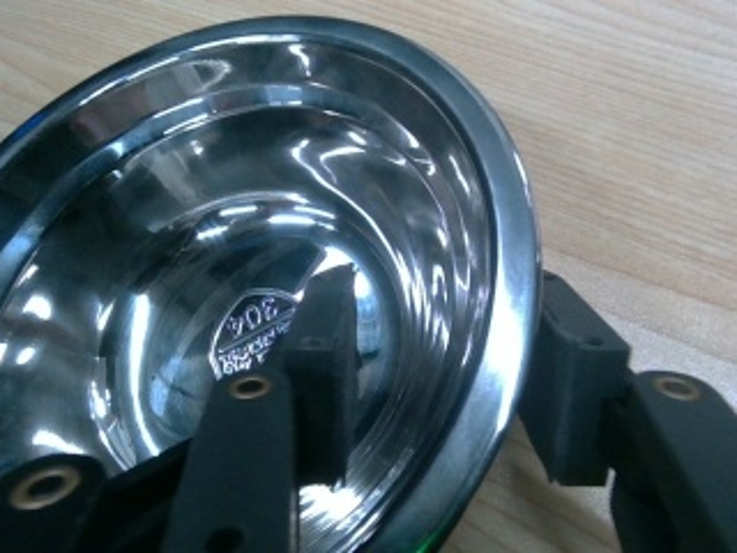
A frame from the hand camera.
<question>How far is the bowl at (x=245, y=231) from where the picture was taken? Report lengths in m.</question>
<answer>0.131 meters</answer>
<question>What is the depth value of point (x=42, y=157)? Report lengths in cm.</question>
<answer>11.2 centimeters</answer>
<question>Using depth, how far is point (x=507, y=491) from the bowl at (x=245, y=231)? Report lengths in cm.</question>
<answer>8.8 centimeters</answer>
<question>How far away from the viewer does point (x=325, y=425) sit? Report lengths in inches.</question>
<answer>2.8 inches</answer>
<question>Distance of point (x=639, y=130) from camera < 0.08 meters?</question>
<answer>nope</answer>
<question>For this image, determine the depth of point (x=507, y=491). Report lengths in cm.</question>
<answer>10.2 centimeters</answer>
